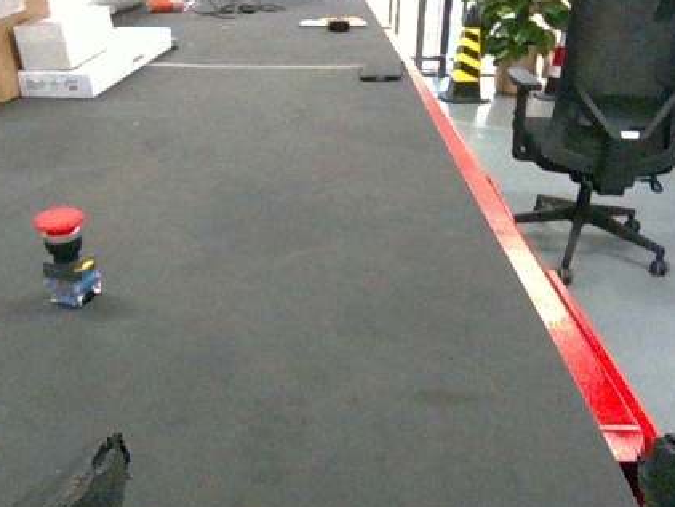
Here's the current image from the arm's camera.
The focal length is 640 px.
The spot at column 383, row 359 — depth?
Somewhere near 48.9 cm.

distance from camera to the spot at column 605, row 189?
Close to 216.3 cm.

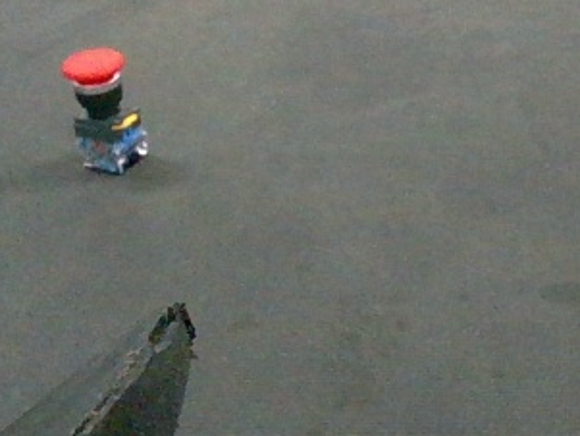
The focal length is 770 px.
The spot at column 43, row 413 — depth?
Somewhere near 8.3 cm.

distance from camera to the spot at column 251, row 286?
Close to 44.5 cm.

